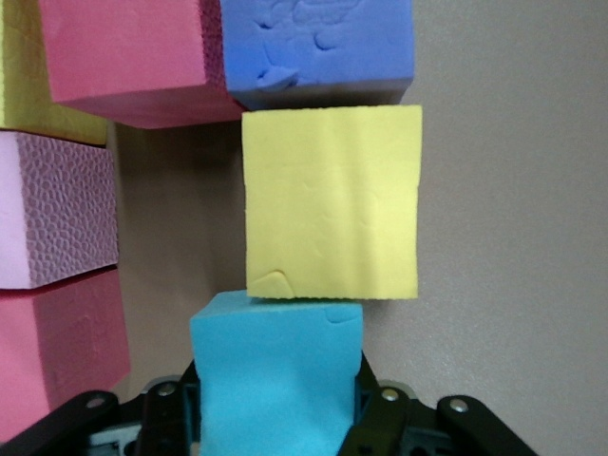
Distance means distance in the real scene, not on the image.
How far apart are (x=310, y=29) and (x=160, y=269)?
13.8 cm

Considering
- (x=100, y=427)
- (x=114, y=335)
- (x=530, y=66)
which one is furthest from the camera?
(x=114, y=335)

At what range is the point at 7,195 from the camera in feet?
0.444

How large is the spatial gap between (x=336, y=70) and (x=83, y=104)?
0.306 ft

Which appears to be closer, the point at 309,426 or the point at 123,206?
the point at 309,426

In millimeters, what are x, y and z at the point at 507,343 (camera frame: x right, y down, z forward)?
(96, 53, 175)

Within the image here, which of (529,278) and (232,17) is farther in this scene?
(529,278)

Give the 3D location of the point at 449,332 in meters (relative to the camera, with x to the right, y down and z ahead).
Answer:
(0.069, 0.049, 0.178)

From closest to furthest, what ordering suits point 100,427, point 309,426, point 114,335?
point 100,427 < point 309,426 < point 114,335

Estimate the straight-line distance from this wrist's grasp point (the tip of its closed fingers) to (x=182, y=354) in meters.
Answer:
0.065

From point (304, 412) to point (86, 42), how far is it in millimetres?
145

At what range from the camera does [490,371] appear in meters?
0.177

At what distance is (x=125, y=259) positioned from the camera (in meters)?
0.194

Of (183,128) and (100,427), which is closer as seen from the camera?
(100,427)

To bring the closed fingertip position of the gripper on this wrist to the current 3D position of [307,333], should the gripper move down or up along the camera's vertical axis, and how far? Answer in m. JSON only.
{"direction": "up", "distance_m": 0.028}

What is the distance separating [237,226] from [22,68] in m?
0.103

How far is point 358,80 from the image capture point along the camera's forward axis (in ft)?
0.381

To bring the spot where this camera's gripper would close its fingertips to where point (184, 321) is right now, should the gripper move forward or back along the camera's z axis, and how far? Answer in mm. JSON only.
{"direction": "forward", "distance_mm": 30}

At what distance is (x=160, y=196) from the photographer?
18.8 cm

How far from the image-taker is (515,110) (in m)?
0.164

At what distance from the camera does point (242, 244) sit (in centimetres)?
18.6

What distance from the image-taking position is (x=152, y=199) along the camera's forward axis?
0.189m

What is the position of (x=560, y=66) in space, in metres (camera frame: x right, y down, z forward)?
(0.112, -0.073, 0.160)

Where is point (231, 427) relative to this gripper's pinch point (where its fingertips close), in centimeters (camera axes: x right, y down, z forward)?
(-1.5, 0.3, -4.2)

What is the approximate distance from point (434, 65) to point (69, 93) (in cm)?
14.9

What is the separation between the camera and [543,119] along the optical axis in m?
0.163

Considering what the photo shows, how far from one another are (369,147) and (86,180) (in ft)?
0.437
